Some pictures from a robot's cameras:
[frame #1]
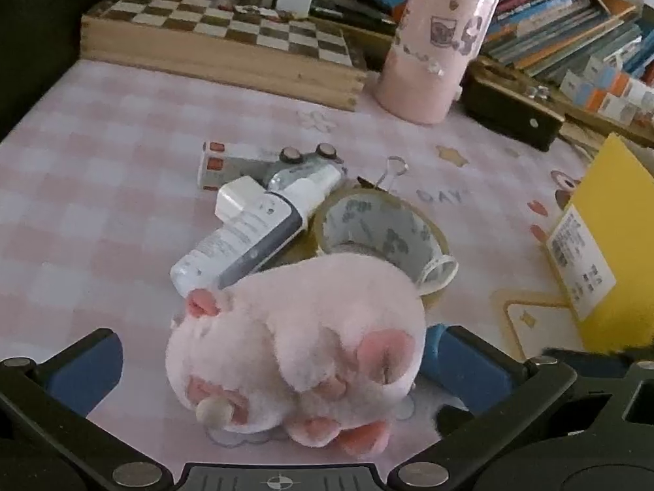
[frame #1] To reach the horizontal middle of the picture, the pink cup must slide left.
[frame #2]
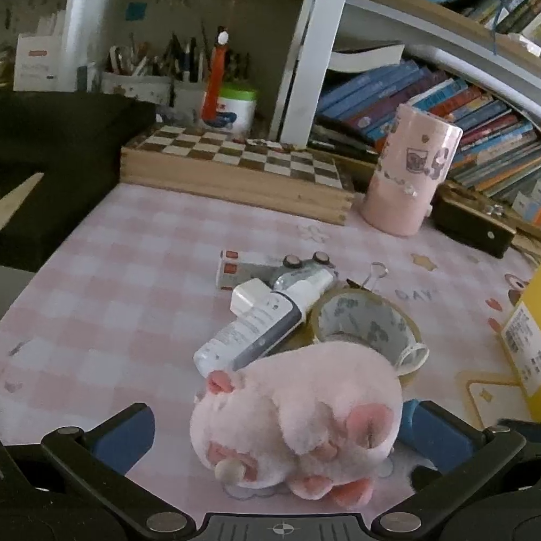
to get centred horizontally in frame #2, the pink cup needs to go left.
